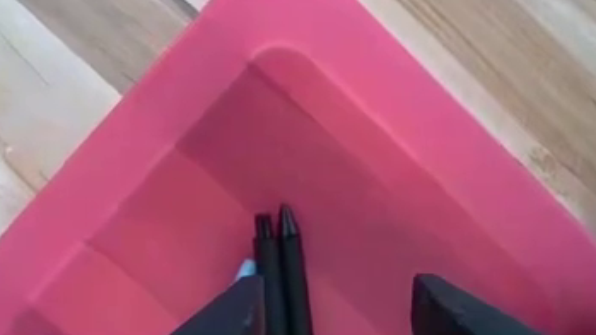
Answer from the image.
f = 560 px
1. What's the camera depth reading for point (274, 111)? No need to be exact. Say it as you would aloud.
twenty-two centimetres
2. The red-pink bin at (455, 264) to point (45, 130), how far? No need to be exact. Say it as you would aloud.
seventeen centimetres
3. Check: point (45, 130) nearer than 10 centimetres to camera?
no
